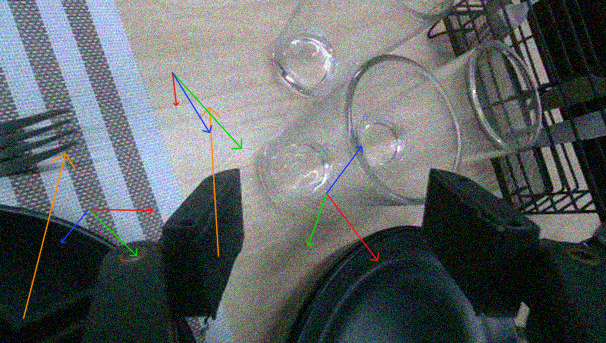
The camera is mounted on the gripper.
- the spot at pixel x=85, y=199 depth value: 16.0 cm
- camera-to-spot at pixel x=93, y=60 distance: 17.3 cm
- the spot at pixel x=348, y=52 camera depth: 17.8 cm
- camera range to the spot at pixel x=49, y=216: 13.1 cm
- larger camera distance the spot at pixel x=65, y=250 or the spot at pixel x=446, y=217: the spot at pixel x=65, y=250
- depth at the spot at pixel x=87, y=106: 16.8 cm
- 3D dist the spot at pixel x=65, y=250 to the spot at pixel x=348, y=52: 17.3 cm
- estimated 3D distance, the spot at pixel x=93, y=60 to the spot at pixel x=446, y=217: 19.6 cm
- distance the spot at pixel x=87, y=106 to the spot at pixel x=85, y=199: 5.1 cm
